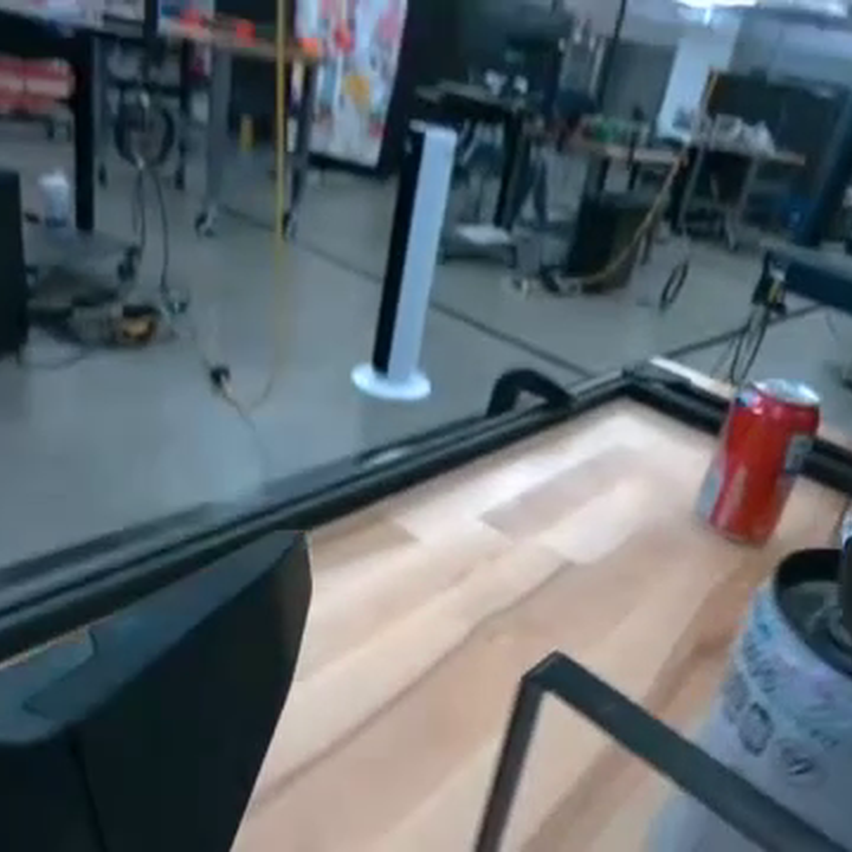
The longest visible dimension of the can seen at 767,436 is 0.13 meters.
